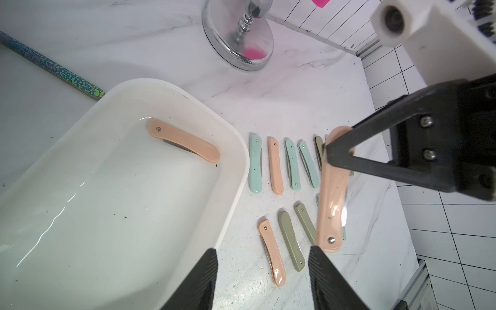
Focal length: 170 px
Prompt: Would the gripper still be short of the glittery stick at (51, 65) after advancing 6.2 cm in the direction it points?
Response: yes

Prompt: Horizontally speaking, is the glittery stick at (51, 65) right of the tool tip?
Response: no

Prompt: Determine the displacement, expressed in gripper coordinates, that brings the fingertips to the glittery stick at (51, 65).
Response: left: 22.5 cm / up: 8.4 cm / forward: 15.0 cm

